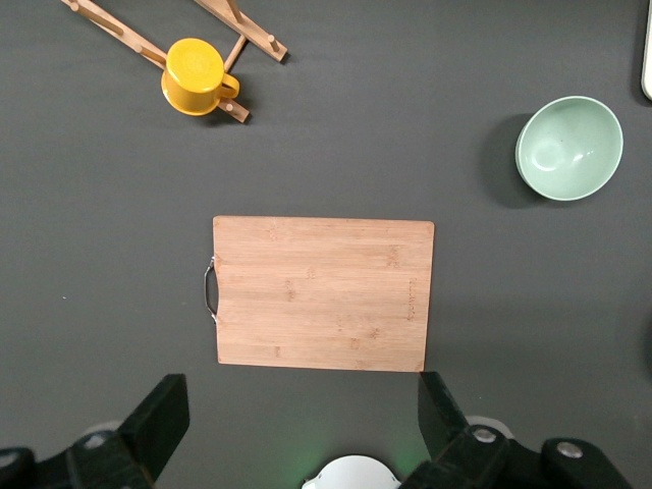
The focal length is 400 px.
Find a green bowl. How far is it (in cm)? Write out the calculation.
Pixel: (568, 147)
Edges: (536, 113), (605, 183)
Size in pixels = sqrt((605 - 536)^2 + (183 - 113)^2) = 98 px
Real size: about 13.2 cm
Distance from the camera = focal length * real size / size in pixels = 400 * 13.2 / 98 = 53.9 cm
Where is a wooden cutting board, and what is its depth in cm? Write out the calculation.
Pixel: (318, 292)
Edges: (218, 289), (428, 297)
Size in pixels = sqrt((428 - 218)^2 + (297 - 289)^2) = 210 px
Real size: about 32.5 cm
Distance from the camera = focal length * real size / size in pixels = 400 * 32.5 / 210 = 61.9 cm
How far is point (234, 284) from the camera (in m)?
0.615
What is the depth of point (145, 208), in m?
0.609
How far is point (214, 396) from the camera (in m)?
0.662
